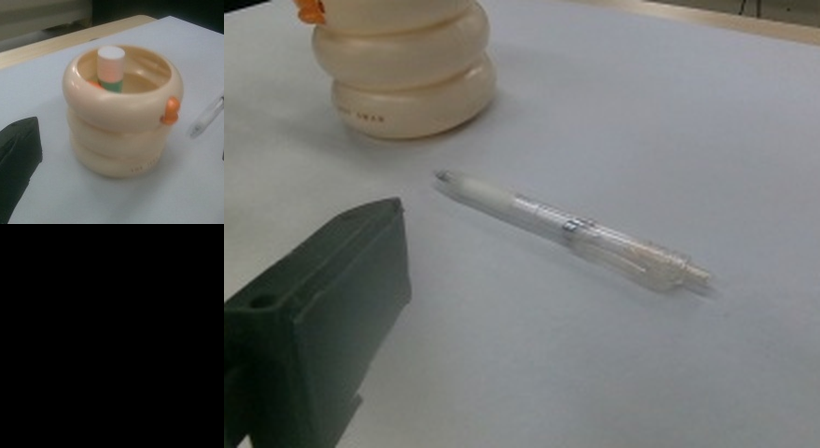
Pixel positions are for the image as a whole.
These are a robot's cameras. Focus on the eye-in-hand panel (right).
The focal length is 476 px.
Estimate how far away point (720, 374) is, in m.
0.16
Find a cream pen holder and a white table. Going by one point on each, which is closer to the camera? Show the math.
Cream pen holder: at (402, 35), depth ≈ 24.5 cm
White table: at (770, 132), depth ≈ 27.4 cm
Depths: 24.5 < 27.4
Closer: cream pen holder
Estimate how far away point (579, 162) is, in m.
0.26
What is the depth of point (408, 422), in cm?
15.0
